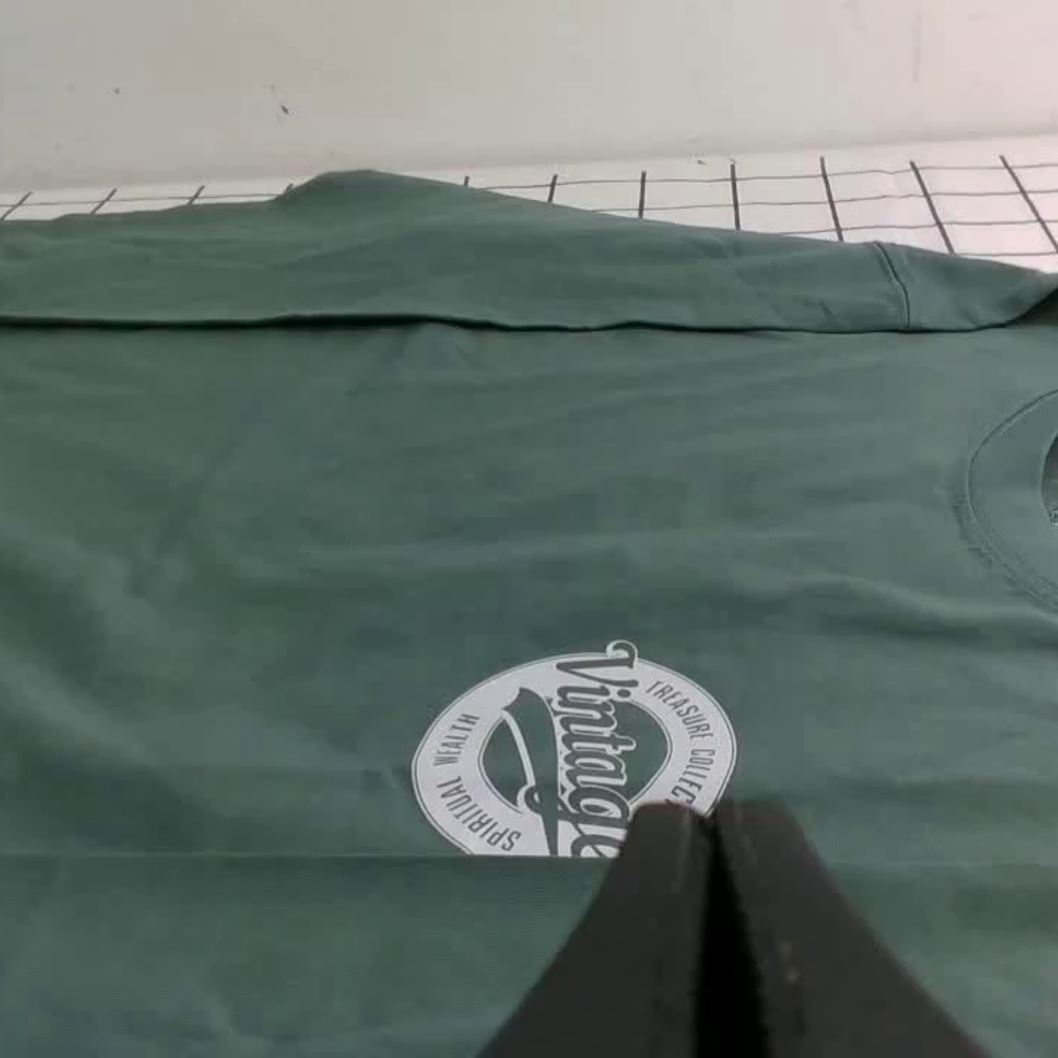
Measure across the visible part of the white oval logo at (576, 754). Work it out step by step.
Actual size ≈ 7.8 cm
Edges: (432, 823), (707, 692)
Apparent size = √((707 - 432)² + (823 - 692)²) = 305 px
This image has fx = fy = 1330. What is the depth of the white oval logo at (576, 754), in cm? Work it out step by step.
Distance from the camera = focal length × actual size / apparent size = 1330 × 7.8 / 305 = 34.0 cm
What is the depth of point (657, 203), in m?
0.65
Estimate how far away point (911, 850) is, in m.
0.30
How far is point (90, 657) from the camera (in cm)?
36.9
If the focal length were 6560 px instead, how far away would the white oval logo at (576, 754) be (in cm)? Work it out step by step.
Distance from the camera = focal length × actual size / apparent size = 6560 × 7.8 / 305 = 167.8 cm
